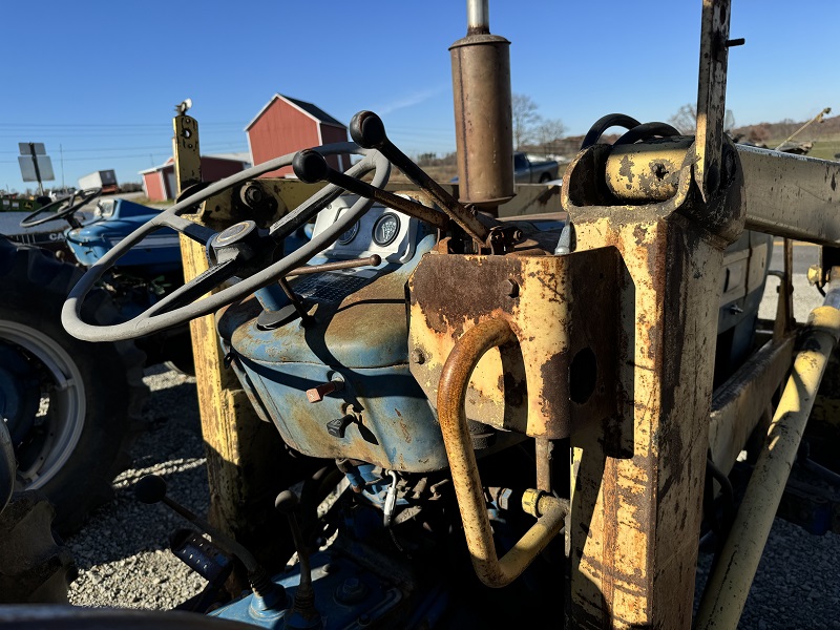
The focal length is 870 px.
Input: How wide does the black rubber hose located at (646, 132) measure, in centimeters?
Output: Around 3.6 centimeters, I'd say.
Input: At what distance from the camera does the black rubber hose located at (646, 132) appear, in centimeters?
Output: 194.5 centimeters from the camera.
